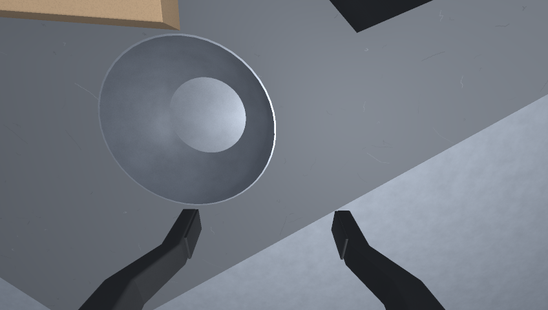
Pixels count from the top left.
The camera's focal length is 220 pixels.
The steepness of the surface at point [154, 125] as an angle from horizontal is 54 degrees.
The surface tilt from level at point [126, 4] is 0 degrees.
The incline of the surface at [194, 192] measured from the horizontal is 73 degrees.
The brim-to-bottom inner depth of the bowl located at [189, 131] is 6.2 centimetres.
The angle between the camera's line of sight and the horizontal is 69 degrees.
